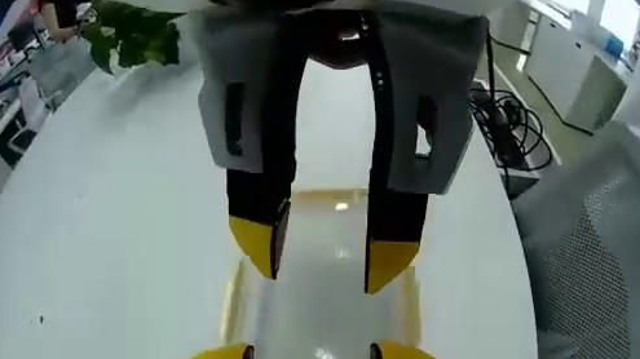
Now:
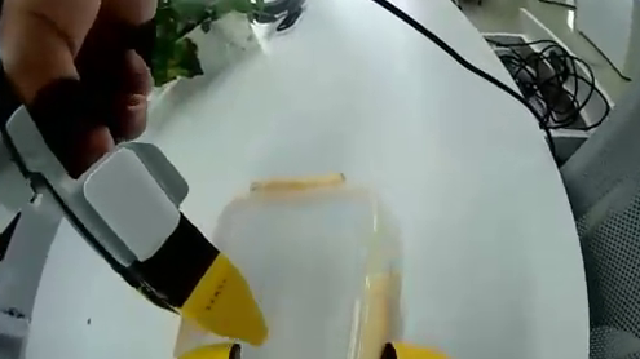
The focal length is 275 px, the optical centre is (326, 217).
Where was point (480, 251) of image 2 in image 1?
[452, 262]
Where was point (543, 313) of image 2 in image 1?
[501, 310]
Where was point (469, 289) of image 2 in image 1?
[446, 291]
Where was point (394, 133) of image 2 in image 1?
hidden
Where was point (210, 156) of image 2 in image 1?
[186, 152]
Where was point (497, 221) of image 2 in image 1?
[463, 240]
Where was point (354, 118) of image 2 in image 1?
[341, 138]
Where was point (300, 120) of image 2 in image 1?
hidden
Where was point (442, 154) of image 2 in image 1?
hidden
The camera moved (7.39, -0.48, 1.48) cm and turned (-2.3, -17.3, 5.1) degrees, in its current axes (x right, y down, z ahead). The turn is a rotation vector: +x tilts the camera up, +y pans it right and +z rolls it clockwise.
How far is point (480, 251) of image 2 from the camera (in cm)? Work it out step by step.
Same point in image 1: (452, 262)
Lens distortion: too large to triangulate
Depth ≈ 17.8 cm
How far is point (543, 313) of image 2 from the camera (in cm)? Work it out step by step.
Same point in image 1: (501, 310)
Lens distortion: too large to triangulate
Depth ≈ 13.7 cm
